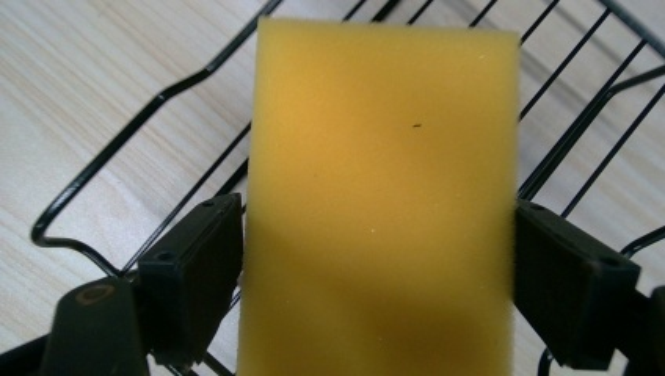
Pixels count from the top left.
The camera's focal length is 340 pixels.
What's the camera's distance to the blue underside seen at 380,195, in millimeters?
81 millimeters
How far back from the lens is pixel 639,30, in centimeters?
15.6 centimeters
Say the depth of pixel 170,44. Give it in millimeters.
152 millimeters
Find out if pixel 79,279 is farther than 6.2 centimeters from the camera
yes
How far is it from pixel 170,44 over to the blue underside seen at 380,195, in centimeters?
12.8 centimeters
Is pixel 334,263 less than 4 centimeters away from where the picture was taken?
no
